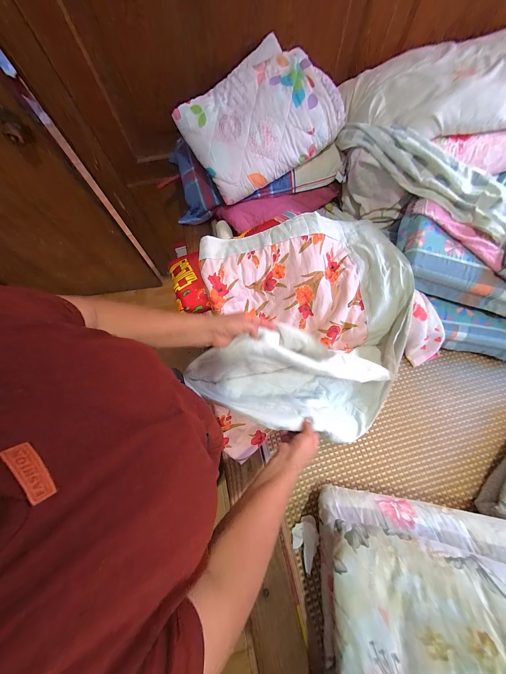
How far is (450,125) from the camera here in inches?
23.18

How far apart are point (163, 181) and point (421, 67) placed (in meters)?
0.914

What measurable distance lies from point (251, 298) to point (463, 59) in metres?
0.907

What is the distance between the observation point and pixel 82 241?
1.101 metres

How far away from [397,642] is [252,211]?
101.3cm

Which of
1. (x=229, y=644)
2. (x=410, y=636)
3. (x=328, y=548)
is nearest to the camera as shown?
(x=229, y=644)

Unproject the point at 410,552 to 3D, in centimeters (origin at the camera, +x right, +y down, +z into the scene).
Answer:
(25.3, 34.6, 34.2)

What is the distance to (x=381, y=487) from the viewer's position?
53.7cm

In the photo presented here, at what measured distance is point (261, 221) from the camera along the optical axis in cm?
75.7

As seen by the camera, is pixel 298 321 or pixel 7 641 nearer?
pixel 7 641

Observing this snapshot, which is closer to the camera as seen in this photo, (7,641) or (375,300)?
(7,641)

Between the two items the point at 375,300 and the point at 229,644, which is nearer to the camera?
the point at 229,644

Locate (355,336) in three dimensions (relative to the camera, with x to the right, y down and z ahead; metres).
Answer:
(0.295, -0.002, 0.612)

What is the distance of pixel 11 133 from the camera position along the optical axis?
657mm

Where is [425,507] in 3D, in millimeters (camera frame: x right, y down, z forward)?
(367, 363, 452)

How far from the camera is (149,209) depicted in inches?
39.91

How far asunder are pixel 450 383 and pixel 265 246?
675 mm

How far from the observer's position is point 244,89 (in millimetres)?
622

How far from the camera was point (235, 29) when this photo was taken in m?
0.592

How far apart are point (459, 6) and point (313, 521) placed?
1711 mm

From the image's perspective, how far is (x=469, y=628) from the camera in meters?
0.281

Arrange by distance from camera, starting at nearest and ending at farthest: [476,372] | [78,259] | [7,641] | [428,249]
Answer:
[7,641], [428,249], [476,372], [78,259]

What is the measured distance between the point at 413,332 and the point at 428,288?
0.408 ft
